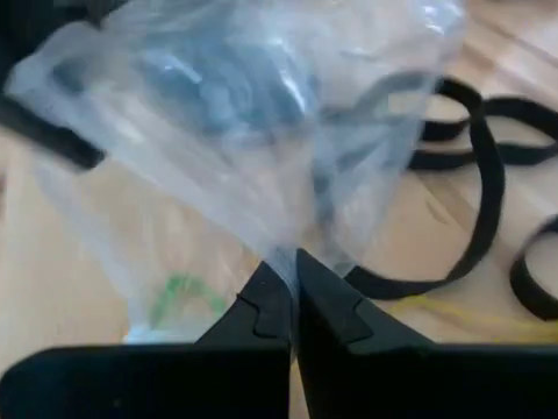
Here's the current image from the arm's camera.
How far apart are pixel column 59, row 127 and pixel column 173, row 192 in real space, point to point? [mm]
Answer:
roughly 101mm
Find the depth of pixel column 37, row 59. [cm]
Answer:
Pixel column 37, row 59 sits about 9.6cm away.
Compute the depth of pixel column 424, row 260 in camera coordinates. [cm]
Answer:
Looks like 17.6cm.
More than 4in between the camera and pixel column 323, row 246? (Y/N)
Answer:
Y
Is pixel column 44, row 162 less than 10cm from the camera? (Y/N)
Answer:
N
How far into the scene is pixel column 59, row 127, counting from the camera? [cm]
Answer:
Approximately 10.2cm.
